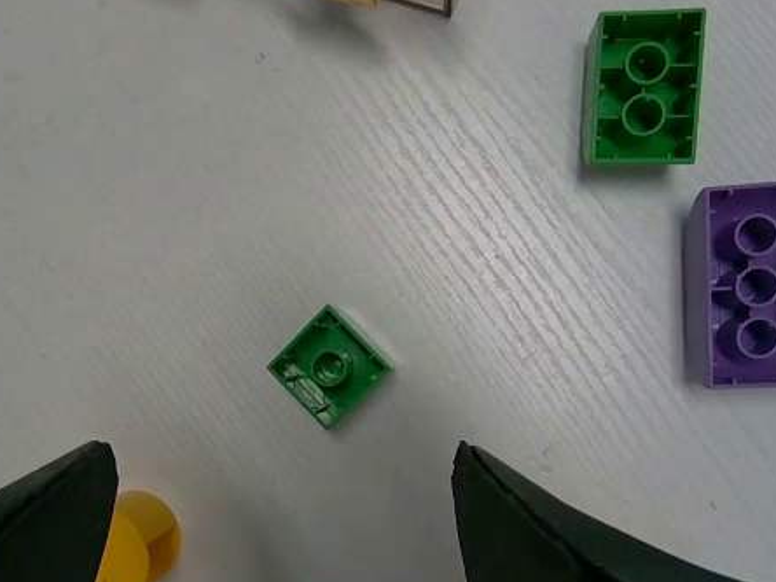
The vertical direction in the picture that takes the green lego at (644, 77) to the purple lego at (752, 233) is down.
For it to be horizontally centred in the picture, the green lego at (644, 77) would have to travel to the left.
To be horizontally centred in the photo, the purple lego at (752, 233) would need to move left.
